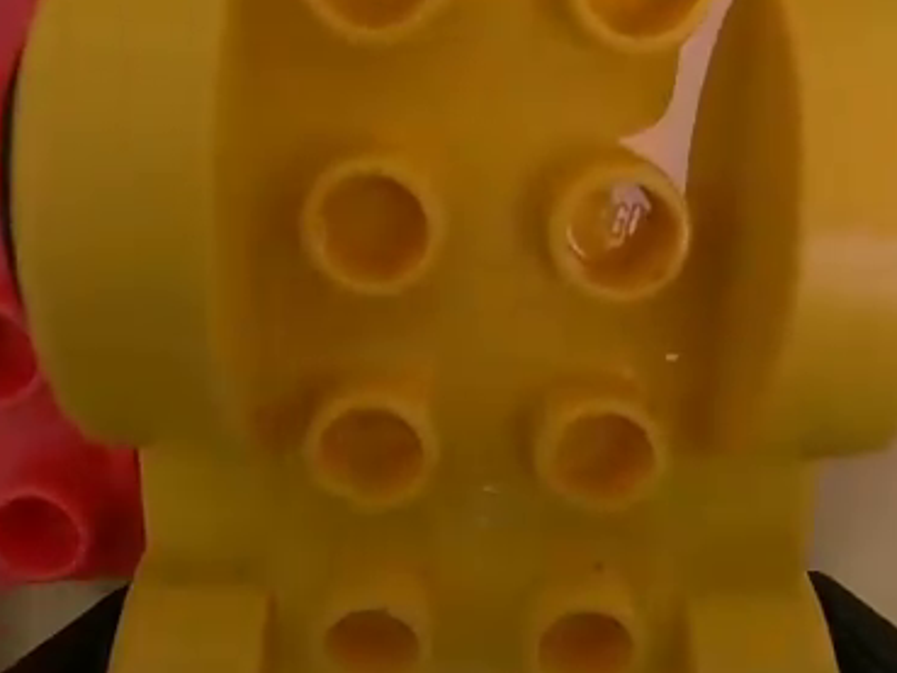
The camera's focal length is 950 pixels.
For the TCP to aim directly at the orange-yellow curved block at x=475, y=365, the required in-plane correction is 0.000 m right and 0.039 m up.
